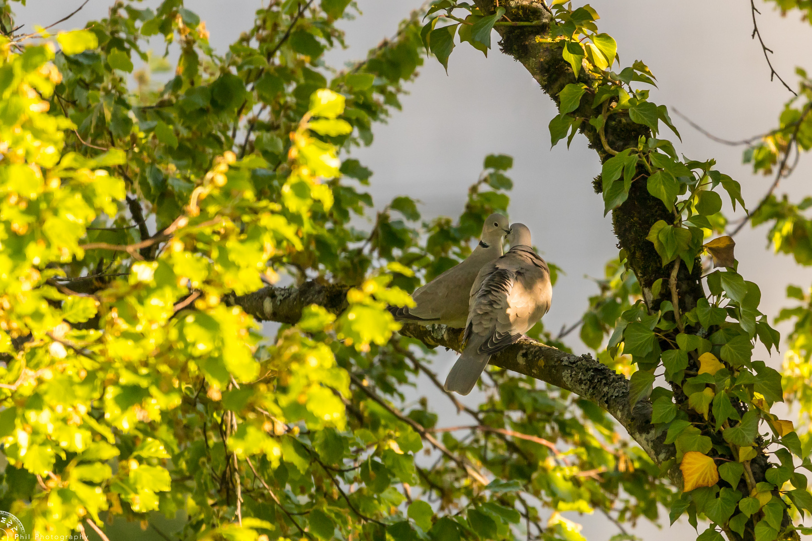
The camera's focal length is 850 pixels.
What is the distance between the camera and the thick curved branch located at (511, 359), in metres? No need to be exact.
1.22 metres
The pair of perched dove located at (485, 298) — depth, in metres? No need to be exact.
1.28 metres
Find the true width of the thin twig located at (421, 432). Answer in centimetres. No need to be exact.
1 centimetre
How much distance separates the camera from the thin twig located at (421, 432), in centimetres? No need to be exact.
138 centimetres
